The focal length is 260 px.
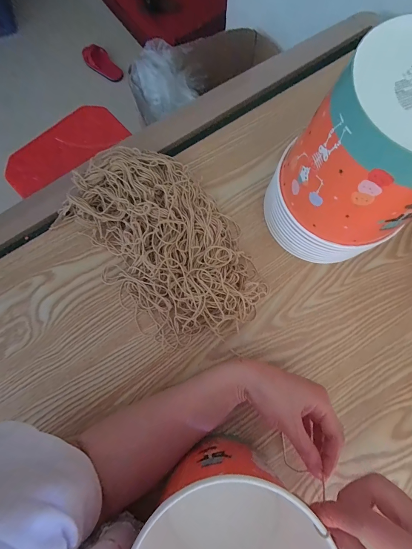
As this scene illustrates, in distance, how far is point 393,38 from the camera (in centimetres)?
20.3

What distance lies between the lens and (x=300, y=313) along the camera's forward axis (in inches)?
14.22

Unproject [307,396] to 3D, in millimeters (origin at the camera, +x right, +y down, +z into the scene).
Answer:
(103, 125, 269)

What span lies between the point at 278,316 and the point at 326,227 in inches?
5.32

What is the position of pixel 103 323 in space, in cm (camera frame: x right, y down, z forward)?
(-13.9, 6.6, 35.6)

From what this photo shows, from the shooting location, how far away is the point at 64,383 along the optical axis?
343 mm

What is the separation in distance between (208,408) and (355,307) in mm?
236

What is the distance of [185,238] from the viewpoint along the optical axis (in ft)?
1.142

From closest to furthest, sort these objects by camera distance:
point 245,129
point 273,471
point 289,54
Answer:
1. point 273,471
2. point 245,129
3. point 289,54

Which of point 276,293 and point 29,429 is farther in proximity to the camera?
point 276,293

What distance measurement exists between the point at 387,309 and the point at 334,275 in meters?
0.083

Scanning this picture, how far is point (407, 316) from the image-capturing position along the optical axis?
360mm

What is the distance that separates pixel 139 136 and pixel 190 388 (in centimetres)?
41.9

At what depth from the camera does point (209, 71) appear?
2.519ft

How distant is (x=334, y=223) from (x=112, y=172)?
0.904 feet

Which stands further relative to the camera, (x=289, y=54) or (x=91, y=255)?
(x=289, y=54)

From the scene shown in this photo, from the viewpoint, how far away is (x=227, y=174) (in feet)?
1.334

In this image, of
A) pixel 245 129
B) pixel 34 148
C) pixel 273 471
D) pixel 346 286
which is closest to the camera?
pixel 273 471

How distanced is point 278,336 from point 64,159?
0.691 metres

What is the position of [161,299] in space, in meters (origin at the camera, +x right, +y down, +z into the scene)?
(-0.058, 0.033, 0.346)

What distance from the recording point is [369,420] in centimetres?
33.2

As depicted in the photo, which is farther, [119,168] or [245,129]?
[245,129]

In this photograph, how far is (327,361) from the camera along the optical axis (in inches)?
13.72
